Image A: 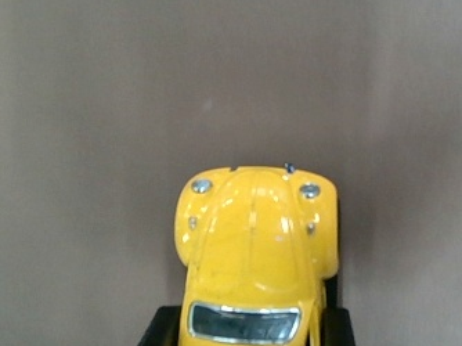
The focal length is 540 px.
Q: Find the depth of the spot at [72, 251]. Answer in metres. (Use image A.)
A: 0.181 metres
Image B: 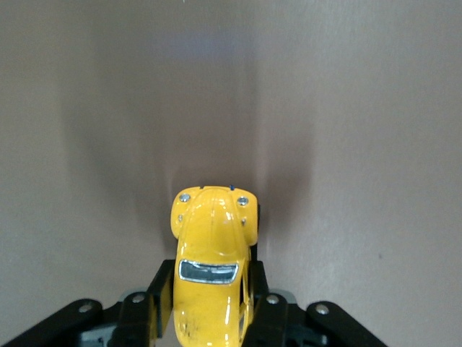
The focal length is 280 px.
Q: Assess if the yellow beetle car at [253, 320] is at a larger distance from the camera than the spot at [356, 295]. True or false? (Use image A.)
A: false
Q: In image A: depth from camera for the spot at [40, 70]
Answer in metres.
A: 0.173 metres
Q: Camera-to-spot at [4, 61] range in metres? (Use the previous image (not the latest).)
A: 0.175 metres
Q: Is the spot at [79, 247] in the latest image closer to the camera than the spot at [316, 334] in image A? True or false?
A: false
